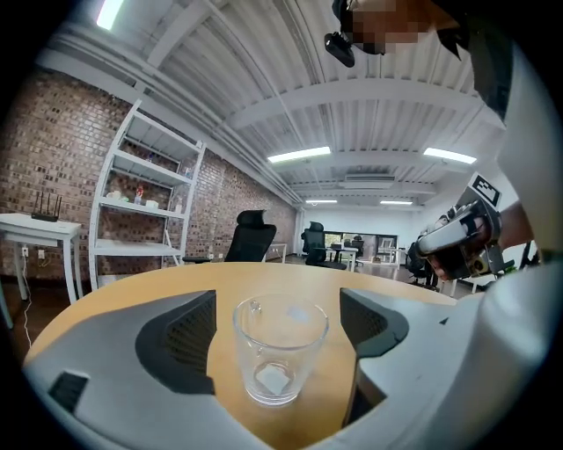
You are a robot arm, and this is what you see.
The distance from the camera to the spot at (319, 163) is 2.96 m.
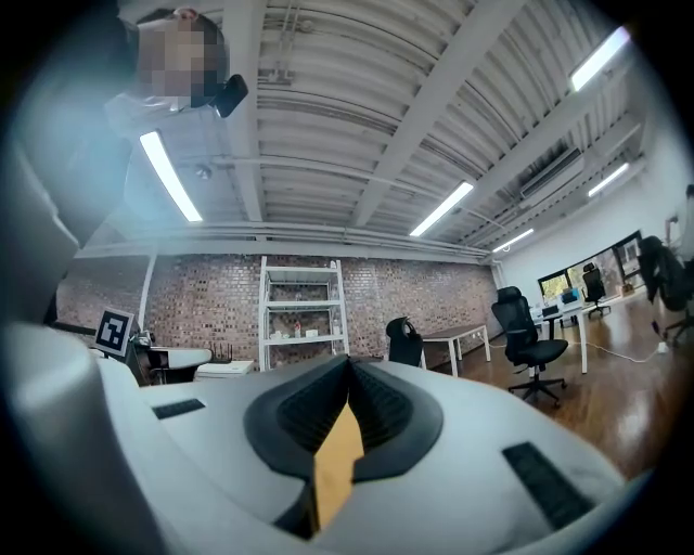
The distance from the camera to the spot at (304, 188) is 2.12 m.
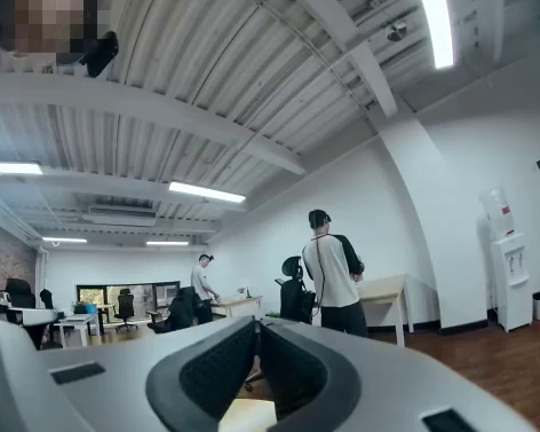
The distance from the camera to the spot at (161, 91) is 1.38 m.
